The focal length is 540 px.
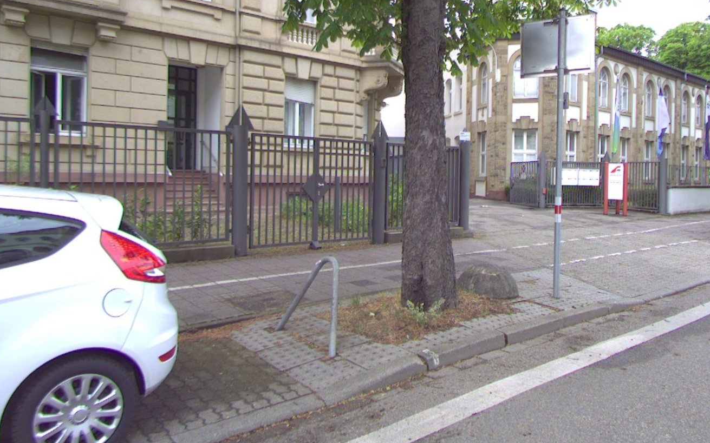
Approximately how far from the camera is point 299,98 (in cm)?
1614

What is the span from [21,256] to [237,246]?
19.2ft

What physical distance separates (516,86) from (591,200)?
680 centimetres

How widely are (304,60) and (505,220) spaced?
24.4ft

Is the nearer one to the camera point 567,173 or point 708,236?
point 708,236

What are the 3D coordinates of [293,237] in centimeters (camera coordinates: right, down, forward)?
(-110, 26, 991)

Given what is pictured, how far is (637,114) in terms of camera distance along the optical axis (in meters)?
29.3

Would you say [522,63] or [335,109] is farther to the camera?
[335,109]

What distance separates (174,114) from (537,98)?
651 inches

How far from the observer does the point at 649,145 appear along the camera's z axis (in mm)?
31184

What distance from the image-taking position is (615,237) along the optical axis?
12562 mm

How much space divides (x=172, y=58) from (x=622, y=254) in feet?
37.5

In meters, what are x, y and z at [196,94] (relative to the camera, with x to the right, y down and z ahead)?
(-4.69, -3.66, 16.11)

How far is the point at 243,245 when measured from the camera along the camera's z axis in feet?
29.0

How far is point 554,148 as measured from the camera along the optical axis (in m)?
24.3

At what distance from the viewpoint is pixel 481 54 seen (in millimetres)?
5837

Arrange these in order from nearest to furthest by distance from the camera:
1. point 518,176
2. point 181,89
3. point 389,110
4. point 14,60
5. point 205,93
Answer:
1. point 14,60
2. point 205,93
3. point 181,89
4. point 518,176
5. point 389,110

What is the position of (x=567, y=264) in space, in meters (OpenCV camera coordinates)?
(3.60, 0.70, 9.01)

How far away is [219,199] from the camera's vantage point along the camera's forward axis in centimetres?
866

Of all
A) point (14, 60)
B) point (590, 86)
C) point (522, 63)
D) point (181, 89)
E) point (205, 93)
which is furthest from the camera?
point (590, 86)

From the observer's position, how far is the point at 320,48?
6.27m

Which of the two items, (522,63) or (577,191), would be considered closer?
(522,63)

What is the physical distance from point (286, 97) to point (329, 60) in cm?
181
